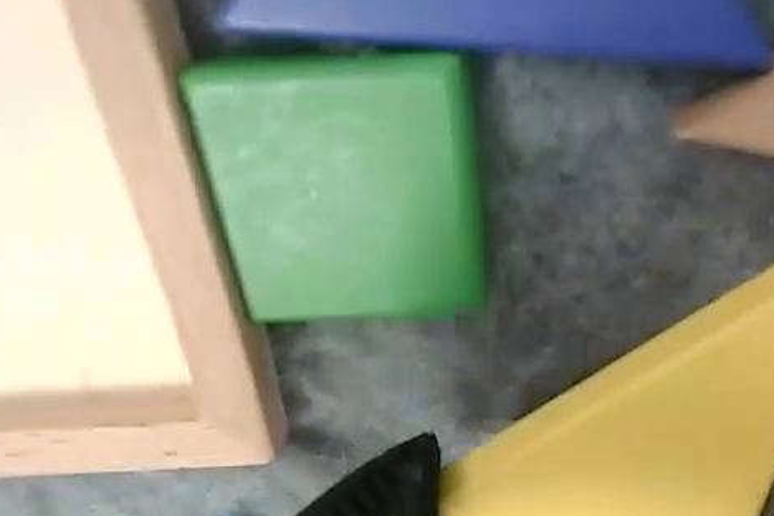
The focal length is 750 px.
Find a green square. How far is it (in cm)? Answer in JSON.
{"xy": [339, 157], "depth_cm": 9.8}
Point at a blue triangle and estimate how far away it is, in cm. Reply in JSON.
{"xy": [657, 2], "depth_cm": 8.7}
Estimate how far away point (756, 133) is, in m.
0.10
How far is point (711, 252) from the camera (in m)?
0.11
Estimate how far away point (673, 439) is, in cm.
10.8
